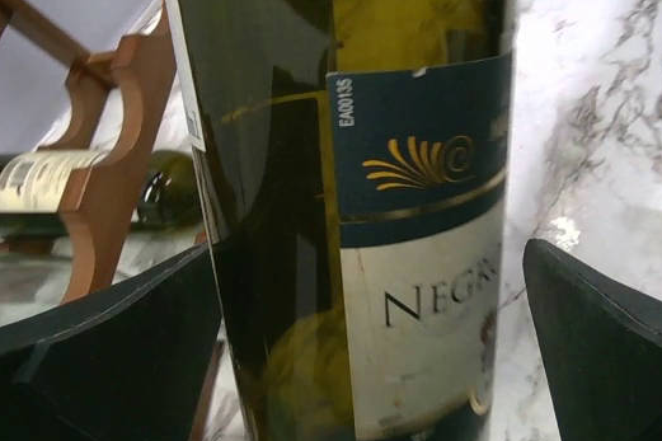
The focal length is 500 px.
Listing the white label at pixel (32, 182) and the wine bottle at pixel (339, 15) by position from left to right, someone accidentally reversed the order. Which ended up first, the wine bottle at pixel (339, 15) or the white label at pixel (32, 182)?
the wine bottle

Suppose a fan blew on the white label at pixel (32, 182) from the side that faces away from the centre of the picture. Which way would it get pushed, right or left?
right

